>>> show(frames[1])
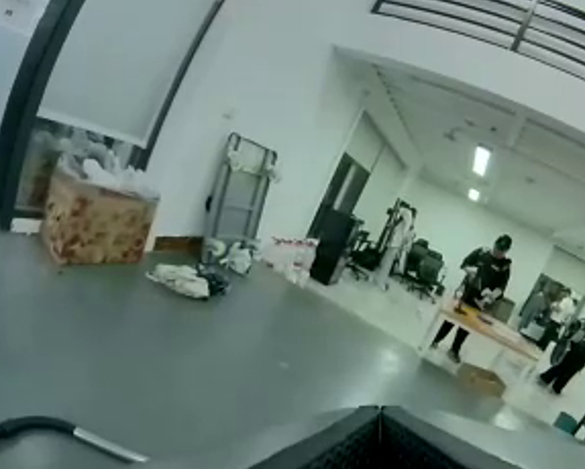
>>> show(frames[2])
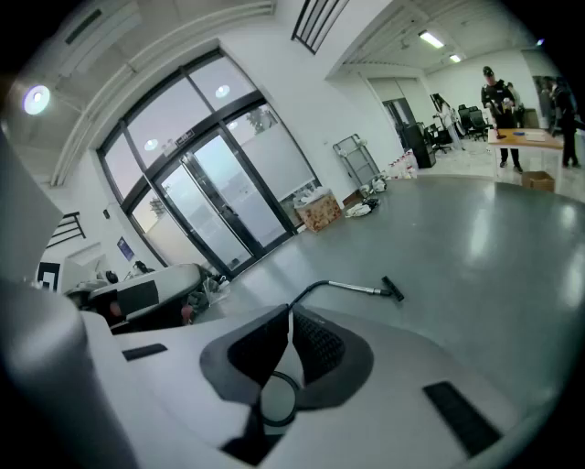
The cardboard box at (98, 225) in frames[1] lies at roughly 1.83 meters from the camera.
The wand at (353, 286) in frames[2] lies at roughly 1.04 meters from the camera.
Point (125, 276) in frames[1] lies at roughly 1.95 meters from the camera.
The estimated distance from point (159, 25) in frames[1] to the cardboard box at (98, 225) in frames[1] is 1.42 meters.
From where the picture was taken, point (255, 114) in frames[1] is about 2.76 meters away.
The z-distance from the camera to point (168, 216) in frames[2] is 2.06 meters.
